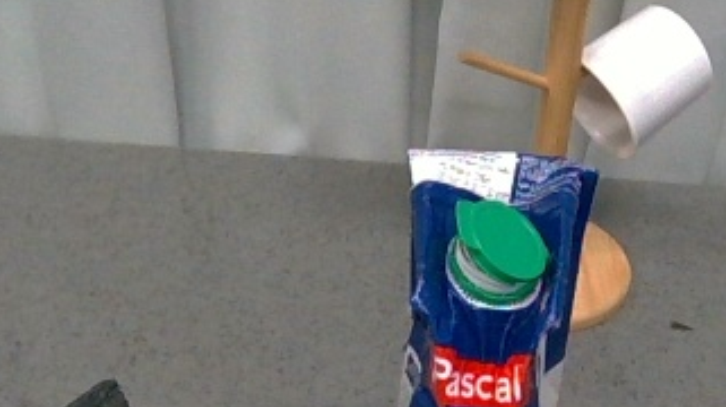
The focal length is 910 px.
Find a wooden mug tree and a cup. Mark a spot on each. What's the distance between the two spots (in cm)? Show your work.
Wooden mug tree: pixel (607, 276), depth ≈ 58.5 cm
Cup: pixel (647, 68), depth ≈ 51.3 cm
Gap across the image ≈ 12.0 cm
Depth gap = 58.5 − 51.3 = 7.2 cm
Straight-line distance = √(gap across the image² + depth gap²) = √(12.0² + 7.2²) = 14.0 cm
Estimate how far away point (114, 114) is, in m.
0.708
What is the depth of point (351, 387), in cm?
50.1
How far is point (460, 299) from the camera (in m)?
0.280
